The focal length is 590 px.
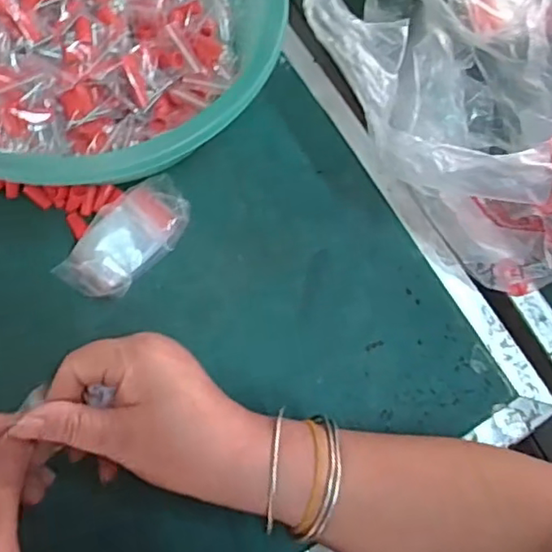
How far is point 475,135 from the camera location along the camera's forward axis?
1.513 feet

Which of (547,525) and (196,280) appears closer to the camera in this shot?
(547,525)

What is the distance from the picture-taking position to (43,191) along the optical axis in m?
0.43

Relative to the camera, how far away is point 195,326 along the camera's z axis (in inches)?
16.92

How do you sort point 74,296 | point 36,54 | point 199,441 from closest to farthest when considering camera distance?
1. point 199,441
2. point 36,54
3. point 74,296

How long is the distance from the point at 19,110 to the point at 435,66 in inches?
11.87

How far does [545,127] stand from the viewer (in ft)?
1.32

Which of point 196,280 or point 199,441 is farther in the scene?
point 196,280

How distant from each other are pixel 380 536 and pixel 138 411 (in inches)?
5.78

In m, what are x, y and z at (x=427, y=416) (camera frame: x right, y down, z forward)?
(0.101, 0.088, 0.425)

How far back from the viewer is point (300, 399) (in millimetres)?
422

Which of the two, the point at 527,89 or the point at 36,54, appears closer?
the point at 36,54

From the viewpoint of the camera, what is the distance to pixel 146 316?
1.411 feet

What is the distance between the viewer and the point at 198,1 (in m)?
0.44

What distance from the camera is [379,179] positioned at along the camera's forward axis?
458 mm

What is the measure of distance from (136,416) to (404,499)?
0.493ft

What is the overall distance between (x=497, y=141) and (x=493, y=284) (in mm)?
116

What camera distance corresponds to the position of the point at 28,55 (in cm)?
37.9

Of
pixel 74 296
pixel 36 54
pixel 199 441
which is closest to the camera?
pixel 199 441

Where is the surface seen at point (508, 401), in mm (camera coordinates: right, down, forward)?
(159, 79, 432)

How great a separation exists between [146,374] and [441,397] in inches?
8.20

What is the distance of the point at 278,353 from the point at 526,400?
172 millimetres

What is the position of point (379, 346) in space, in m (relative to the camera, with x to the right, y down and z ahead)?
(0.072, 0.044, 0.436)
